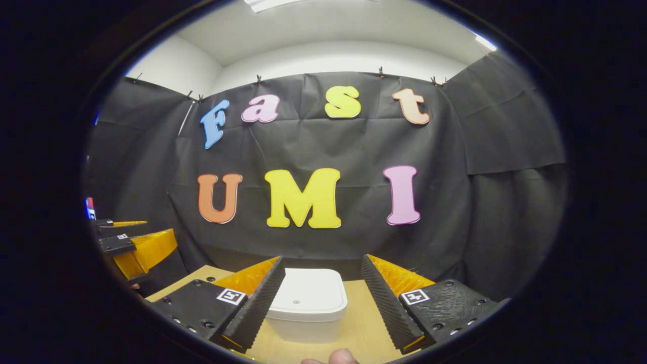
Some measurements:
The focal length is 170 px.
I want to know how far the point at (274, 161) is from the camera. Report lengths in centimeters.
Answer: It's about 70.8 cm away.
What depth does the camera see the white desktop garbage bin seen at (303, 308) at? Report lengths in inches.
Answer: Approximately 9.9 in.
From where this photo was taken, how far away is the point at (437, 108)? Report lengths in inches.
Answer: I'd estimate 23.5 in.
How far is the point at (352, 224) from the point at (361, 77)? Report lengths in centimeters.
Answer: It's about 91.0 cm.
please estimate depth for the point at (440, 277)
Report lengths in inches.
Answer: I'd estimate 25.5 in.
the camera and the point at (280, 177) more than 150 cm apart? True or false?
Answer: false
